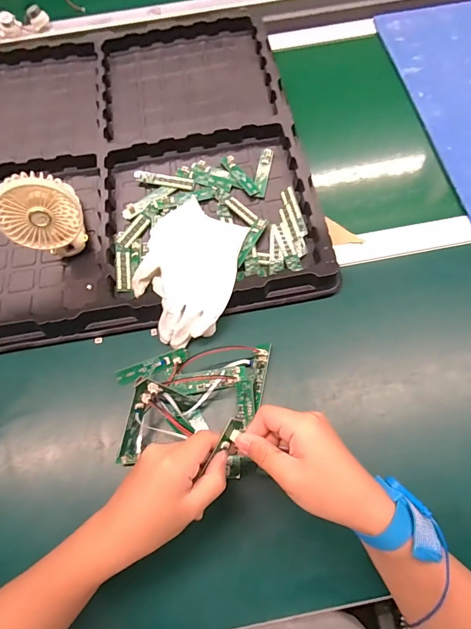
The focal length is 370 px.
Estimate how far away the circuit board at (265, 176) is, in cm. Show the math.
Edge pixels: (269, 147), (257, 198)
Actual size ≈ 7.3 cm
Size in pixels = √((269 - 257)² + (198 - 147)²) = 52 px
Distance = focal length · actual size / size in pixels = 370 · 7.3 / 52 = 51.9 cm
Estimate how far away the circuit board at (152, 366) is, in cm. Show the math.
Edge pixels: (117, 381), (188, 357)
Actual size ≈ 8.6 cm
Size in pixels = √((188 - 117)² + (381 - 357)²) = 75 px
Distance = focal length · actual size / size in pixels = 370 · 8.6 / 75 = 42.4 cm
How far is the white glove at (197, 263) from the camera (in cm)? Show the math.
Edge pixels: (212, 217), (163, 344)
Actual size ≈ 16.5 cm
Size in pixels = √((212 - 163)² + (344 - 217)²) = 136 px
Distance = focal length · actual size / size in pixels = 370 · 16.5 / 136 = 44.9 cm
